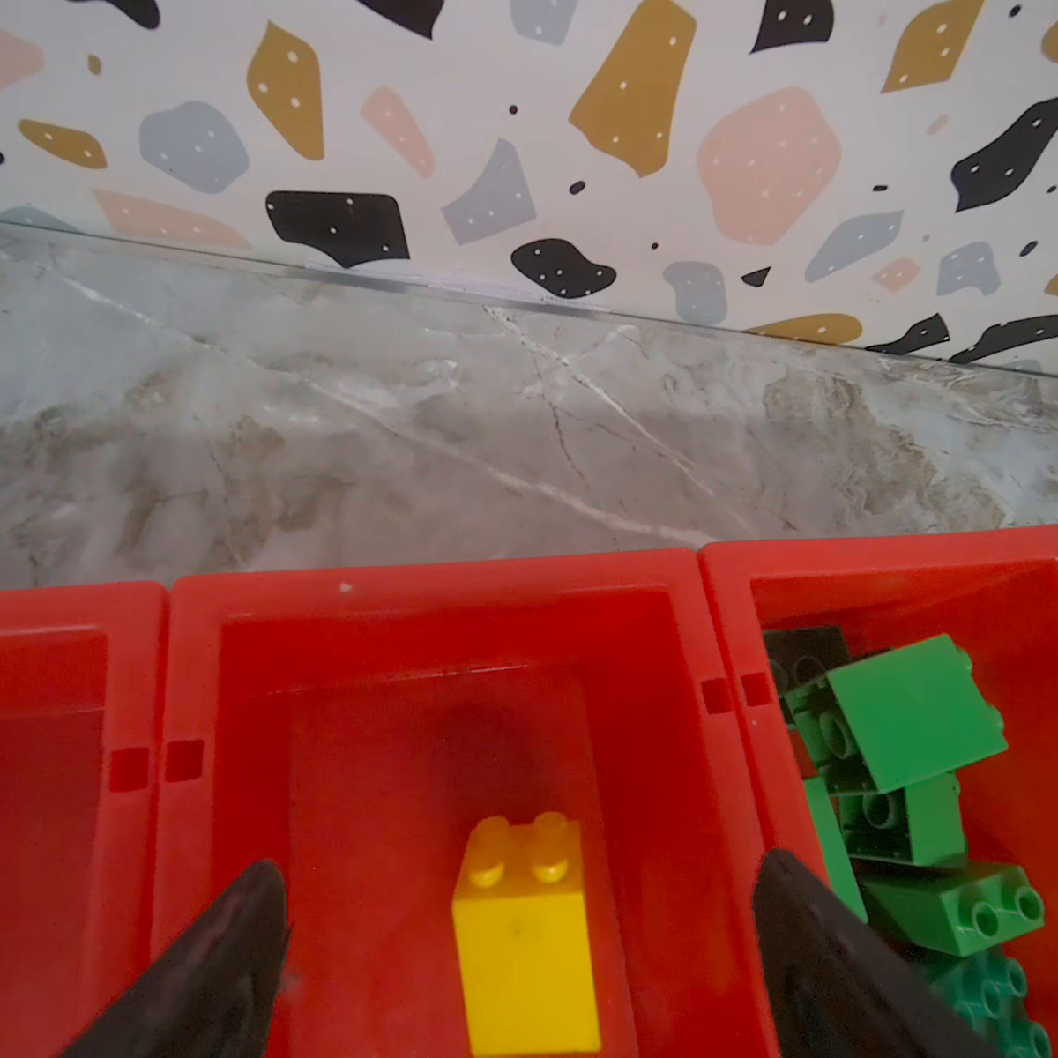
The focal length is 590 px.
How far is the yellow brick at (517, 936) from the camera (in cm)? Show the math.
True span ~ 3.2 cm
Endpoints: (457, 943), (587, 930)
Span in the image = sqrt((587 - 457)**2 + (943 - 930)**2) = 131 px
Depth = focal length * true span / span in the image = 590 * 3.2 / 131 = 14.4 cm
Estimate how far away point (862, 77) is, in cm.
20.8
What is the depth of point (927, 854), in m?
0.179
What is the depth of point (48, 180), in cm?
23.6
